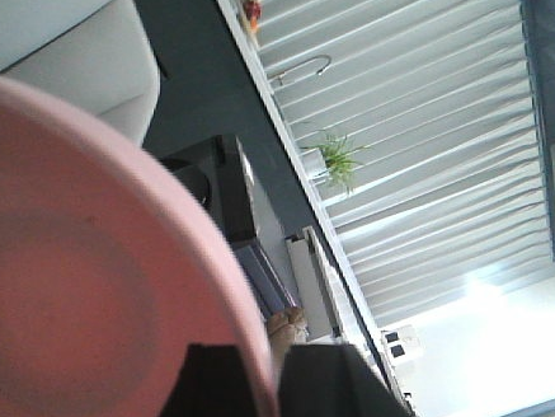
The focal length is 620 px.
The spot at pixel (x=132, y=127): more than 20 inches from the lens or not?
Yep.
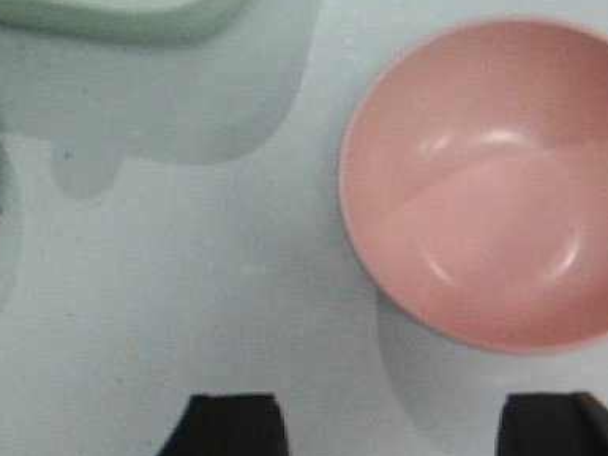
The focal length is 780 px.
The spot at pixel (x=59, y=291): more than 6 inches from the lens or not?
Yep.
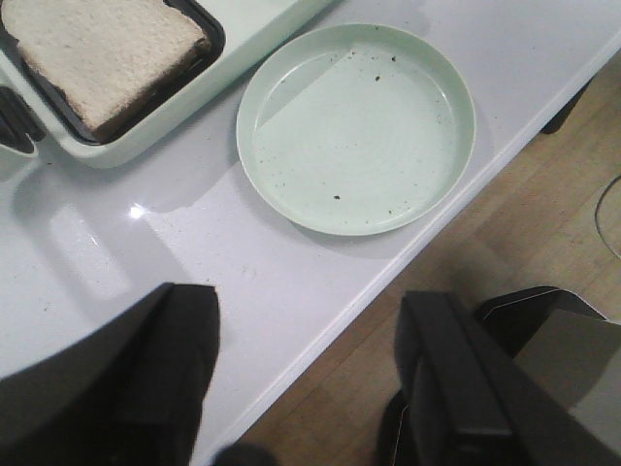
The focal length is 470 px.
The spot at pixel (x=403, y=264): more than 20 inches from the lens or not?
Nope.
